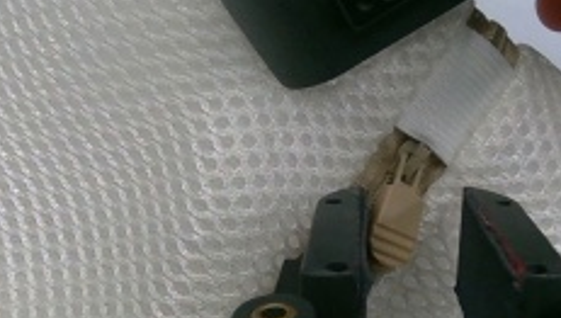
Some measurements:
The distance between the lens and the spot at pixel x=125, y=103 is 13.5 cm.
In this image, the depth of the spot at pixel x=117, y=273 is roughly 13.4 cm.
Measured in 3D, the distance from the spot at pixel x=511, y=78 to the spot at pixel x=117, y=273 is 10.7 cm.
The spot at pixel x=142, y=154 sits 13.4 cm from the camera.
